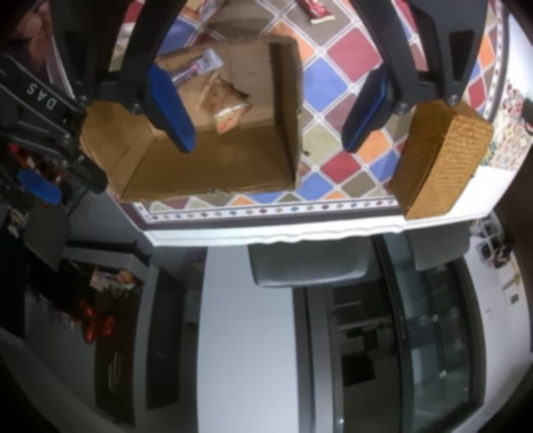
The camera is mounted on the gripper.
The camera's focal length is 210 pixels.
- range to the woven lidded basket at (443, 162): 246 mm
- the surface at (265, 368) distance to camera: 891 mm
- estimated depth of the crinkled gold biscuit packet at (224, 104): 239 mm
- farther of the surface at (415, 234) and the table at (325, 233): The surface at (415, 234)
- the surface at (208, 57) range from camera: 203 mm
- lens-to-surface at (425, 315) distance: 1034 mm
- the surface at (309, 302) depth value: 1230 mm
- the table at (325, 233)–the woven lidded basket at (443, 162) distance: 367 mm
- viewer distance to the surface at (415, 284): 1215 mm
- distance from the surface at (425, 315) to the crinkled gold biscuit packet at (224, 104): 1741 mm
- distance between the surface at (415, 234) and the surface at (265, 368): 1030 mm
